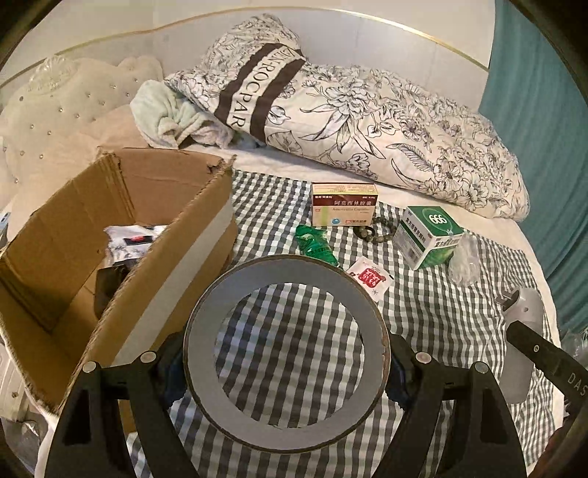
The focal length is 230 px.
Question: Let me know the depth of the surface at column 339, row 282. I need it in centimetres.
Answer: 9.3 centimetres

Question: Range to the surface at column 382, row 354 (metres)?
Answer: 0.076 metres

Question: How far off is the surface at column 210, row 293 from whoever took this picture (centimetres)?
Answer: 9.1 centimetres

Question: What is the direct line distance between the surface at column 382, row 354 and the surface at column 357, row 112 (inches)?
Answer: 19.4 inches

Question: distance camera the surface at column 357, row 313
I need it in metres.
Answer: 0.093 metres

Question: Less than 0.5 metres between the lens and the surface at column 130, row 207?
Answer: Yes

